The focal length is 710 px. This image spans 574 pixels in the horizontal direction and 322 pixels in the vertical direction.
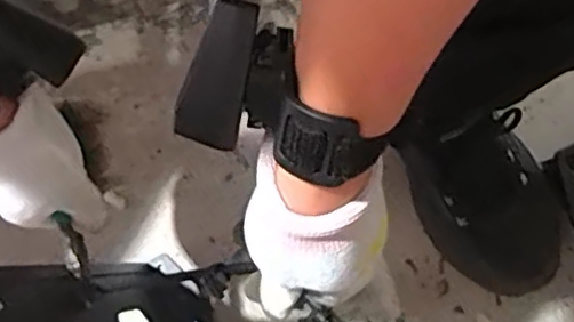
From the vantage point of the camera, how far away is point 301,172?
295 mm

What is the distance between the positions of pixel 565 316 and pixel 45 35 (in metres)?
0.492

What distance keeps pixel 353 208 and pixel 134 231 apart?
1.258 feet

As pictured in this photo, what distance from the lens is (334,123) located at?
0.893 feet

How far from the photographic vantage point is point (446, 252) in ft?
2.039

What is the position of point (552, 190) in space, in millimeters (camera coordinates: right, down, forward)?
(238, 26, 618)

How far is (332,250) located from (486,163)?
10.79 inches

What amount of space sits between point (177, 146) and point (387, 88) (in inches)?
16.88

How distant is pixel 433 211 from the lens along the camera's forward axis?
606mm

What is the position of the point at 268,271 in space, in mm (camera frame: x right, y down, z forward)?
(-8, 51, 343)

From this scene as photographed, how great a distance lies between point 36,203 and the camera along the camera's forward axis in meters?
0.427

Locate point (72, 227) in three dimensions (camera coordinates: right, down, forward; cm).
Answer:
(-13.7, 4.1, 48.1)

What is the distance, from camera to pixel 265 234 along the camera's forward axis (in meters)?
0.331

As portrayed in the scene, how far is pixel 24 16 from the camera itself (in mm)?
384

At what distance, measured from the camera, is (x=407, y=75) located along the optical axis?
0.843ft

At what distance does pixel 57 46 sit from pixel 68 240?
138 mm

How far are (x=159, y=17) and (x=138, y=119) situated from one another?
3.92 inches

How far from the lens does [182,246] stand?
662mm
